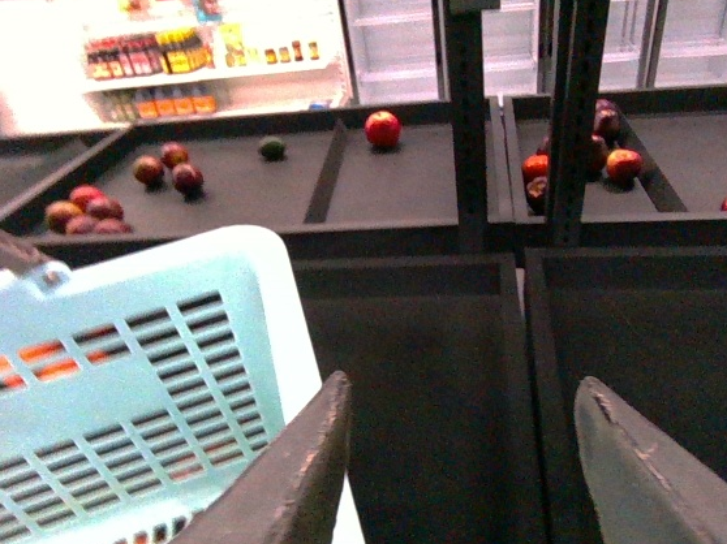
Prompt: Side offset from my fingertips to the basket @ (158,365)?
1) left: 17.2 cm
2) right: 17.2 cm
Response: 1

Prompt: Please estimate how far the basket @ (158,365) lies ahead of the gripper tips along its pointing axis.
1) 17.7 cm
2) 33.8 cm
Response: 1

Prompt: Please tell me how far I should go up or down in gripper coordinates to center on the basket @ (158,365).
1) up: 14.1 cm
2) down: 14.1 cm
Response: 2

